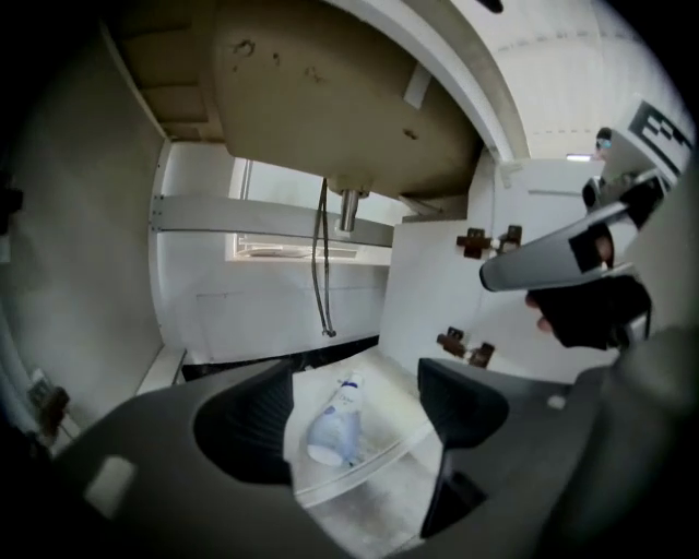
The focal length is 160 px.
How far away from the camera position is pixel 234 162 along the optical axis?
1.043ft

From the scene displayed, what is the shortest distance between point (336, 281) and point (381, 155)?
410 mm

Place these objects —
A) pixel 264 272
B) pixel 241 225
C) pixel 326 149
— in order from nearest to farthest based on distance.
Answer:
pixel 326 149
pixel 241 225
pixel 264 272

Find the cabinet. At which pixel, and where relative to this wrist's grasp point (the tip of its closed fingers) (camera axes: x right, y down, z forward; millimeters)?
(394, 399), offset (73, 175, 156)

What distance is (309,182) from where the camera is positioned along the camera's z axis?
603 mm

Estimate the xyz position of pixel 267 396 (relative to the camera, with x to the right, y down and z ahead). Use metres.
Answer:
(-0.037, 0.051, 0.057)

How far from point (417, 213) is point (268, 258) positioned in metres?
0.470

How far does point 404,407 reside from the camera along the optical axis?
0.247m

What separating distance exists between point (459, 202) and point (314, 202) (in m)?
0.530

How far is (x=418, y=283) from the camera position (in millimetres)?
327

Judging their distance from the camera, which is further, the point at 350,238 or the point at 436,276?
the point at 350,238

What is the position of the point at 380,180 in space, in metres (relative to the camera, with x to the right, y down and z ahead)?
(0.061, -0.210, 0.320)

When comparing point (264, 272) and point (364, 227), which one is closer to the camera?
point (264, 272)

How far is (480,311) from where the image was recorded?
22.0 centimetres

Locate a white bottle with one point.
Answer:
(334, 424)

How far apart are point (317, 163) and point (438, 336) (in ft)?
1.302

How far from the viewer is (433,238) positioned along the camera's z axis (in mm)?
294

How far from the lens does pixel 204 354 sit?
15.04 inches

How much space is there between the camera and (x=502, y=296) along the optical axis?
18.9 cm
